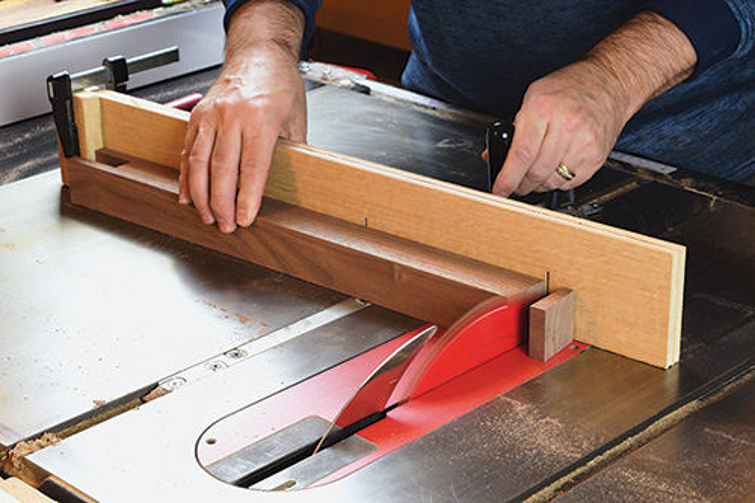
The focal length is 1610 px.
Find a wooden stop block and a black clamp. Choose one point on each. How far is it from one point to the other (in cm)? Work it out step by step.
Wooden stop block: at (551, 324), depth ≈ 129.5 cm
Black clamp: at (95, 77), depth ≈ 166.0 cm
Difference in the image plane ≈ 49.1 cm
Depth difference = 166.0 - 129.5 = 36.5 cm
Total distance = √(difference in the image plane² + depth difference²) = √(49.1² + 36.5²) = 61.2 cm
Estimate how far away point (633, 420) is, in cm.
122.0
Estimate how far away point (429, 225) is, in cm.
139.5
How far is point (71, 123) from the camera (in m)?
1.623
